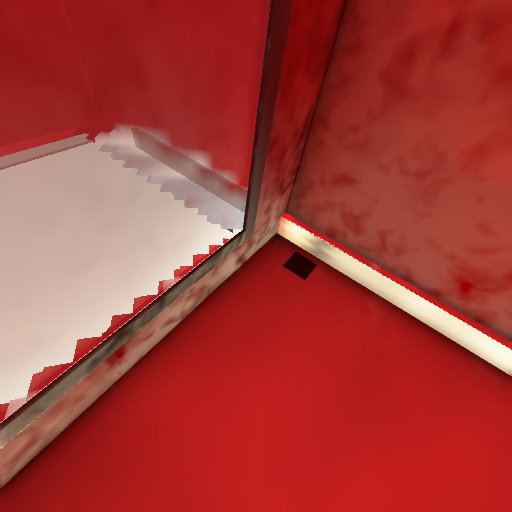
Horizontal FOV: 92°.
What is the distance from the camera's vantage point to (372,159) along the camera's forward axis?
0.247 m

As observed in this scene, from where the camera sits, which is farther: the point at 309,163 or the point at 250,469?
the point at 309,163

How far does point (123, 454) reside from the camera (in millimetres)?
194

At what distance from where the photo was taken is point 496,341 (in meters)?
0.267

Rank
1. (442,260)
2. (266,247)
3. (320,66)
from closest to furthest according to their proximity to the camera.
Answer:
1. (320,66)
2. (442,260)
3. (266,247)

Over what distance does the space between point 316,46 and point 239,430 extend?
325 mm

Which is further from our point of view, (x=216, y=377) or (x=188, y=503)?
(x=216, y=377)

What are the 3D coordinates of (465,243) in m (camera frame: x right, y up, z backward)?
(0.204, 0.012, -0.240)

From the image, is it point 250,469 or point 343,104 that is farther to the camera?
point 343,104

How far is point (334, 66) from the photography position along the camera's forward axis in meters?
0.222

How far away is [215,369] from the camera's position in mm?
243

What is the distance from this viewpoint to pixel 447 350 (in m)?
0.289

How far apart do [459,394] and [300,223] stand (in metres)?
0.259

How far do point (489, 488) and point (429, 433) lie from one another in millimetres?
53

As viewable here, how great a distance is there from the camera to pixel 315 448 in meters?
0.213

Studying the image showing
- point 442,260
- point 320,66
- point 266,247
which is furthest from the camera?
point 266,247

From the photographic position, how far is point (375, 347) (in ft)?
0.917

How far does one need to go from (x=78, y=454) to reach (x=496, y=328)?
41.5 cm

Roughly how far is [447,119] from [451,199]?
7.0 centimetres

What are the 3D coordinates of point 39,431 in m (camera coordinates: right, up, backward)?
(-0.154, -0.125, -0.175)

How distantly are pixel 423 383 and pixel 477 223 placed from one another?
0.171 m

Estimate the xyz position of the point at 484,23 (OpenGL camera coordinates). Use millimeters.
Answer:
(149, 152, -160)

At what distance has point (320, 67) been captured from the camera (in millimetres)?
217
